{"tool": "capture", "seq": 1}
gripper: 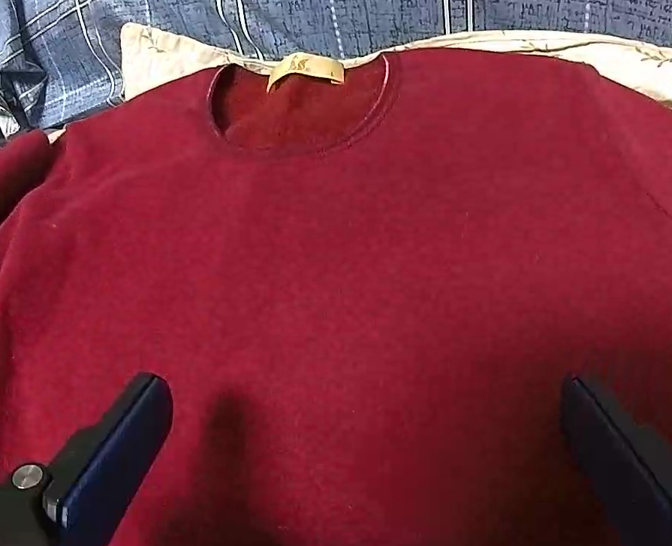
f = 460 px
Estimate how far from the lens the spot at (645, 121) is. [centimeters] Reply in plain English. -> From where the picture was taken, the spot at (645, 121) is about 17.0 centimeters away.
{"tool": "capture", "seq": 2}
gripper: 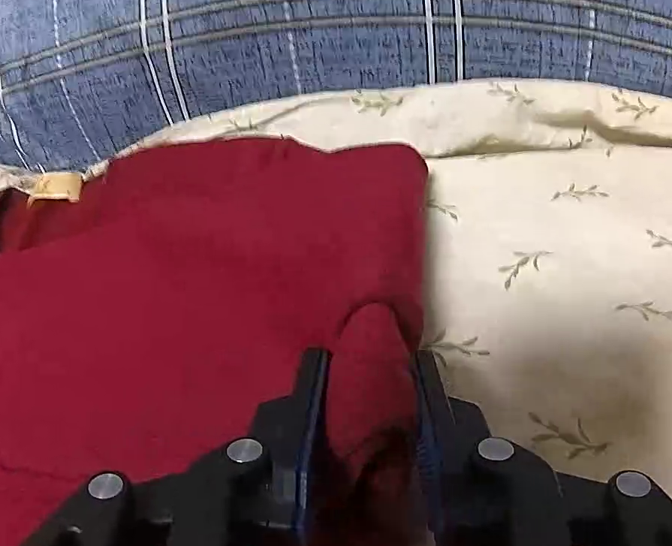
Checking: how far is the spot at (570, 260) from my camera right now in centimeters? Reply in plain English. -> Seen from the camera, the spot at (570, 260) lies at a depth of 16.0 centimeters.
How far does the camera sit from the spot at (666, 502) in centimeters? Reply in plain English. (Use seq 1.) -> The range from the camera to the spot at (666, 502) is 5.9 centimeters.
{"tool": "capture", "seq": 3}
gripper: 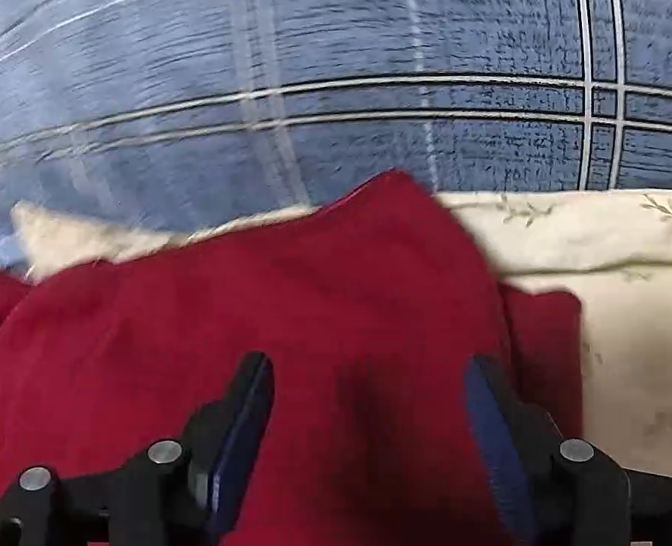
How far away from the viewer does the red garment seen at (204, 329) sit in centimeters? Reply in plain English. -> Measured from the camera, the red garment seen at (204, 329) is 18.8 centimeters away.
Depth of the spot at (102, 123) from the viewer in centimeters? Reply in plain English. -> From the lens, the spot at (102, 123) is about 25.4 centimeters away.
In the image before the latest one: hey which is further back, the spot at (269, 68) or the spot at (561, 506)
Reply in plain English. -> When the spot at (269, 68) and the spot at (561, 506) are compared by camera distance, the farther is the spot at (269, 68).
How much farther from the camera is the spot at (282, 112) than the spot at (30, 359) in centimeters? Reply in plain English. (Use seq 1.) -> How much farther the spot at (282, 112) is than the spot at (30, 359) from the camera: 7.5 centimeters.
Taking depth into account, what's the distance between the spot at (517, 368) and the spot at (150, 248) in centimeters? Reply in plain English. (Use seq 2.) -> The segment joining the spot at (517, 368) and the spot at (150, 248) has a length of 13.9 centimeters.
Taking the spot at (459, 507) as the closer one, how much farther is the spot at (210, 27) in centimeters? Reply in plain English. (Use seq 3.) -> The depth of the spot at (210, 27) exceeds that of the spot at (459, 507) by 8.7 centimeters.
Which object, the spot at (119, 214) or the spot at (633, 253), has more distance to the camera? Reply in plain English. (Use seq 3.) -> Looking at the spot at (119, 214) and the spot at (633, 253), the one further back is the spot at (119, 214).
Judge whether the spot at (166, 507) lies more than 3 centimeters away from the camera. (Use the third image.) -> Yes.
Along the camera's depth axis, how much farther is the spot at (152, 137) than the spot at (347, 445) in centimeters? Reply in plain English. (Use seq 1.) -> The distance from the camera to the spot at (152, 137) exceeds that to the spot at (347, 445) by 10.6 centimeters.
